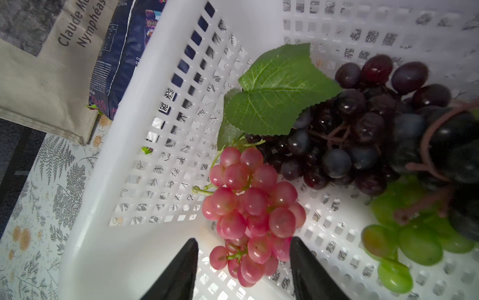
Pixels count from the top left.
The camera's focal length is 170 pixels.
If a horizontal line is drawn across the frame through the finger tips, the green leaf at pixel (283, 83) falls above it.
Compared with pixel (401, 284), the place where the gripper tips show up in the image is higher.
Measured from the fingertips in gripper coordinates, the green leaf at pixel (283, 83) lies 1.1 inches to the right, 2.9 inches up and 2.4 inches forward.
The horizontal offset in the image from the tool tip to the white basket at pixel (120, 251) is 3.6 inches to the left.
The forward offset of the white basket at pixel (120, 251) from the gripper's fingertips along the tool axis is 0.7 inches.
